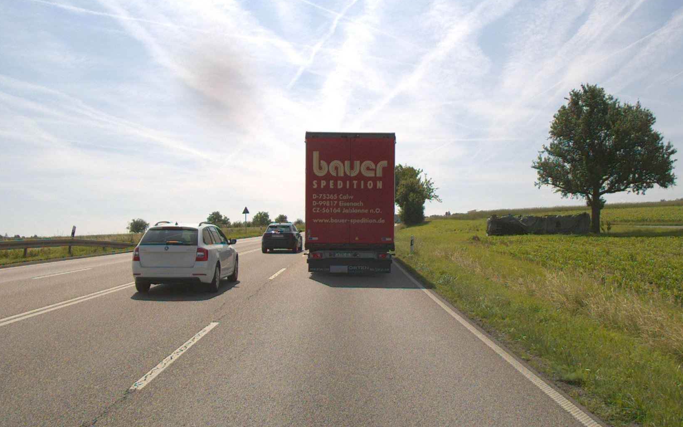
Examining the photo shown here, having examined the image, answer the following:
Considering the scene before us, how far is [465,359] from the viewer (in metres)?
7.56

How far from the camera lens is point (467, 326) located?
9.90m

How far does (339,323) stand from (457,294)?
15.2 ft

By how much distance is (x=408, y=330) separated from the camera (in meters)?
9.49

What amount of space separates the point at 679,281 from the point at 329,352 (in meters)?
13.7

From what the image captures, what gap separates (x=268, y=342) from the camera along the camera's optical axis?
854cm

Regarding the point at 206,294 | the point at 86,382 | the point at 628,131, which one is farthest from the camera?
the point at 628,131

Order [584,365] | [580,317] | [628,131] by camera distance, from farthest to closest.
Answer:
1. [628,131]
2. [580,317]
3. [584,365]

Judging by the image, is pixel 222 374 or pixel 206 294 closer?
pixel 222 374

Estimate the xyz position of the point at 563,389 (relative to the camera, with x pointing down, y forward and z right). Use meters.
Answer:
(1.56, 6.24, 2.07)

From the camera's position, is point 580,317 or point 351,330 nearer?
point 351,330

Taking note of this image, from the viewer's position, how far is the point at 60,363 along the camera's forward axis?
7151mm

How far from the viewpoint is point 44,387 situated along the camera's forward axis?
6133 millimetres

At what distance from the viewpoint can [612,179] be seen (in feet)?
181

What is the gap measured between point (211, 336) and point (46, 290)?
7905mm

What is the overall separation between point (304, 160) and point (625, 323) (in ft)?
33.2

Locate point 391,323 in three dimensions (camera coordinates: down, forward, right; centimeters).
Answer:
(159, 1013, 76)

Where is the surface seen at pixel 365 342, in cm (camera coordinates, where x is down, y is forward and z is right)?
(158, 854, 31)

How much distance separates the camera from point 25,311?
1139 centimetres

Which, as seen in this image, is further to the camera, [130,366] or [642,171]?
[642,171]

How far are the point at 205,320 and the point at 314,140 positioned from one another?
351 inches

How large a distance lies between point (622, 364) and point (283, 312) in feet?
19.8

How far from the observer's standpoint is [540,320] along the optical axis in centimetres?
992
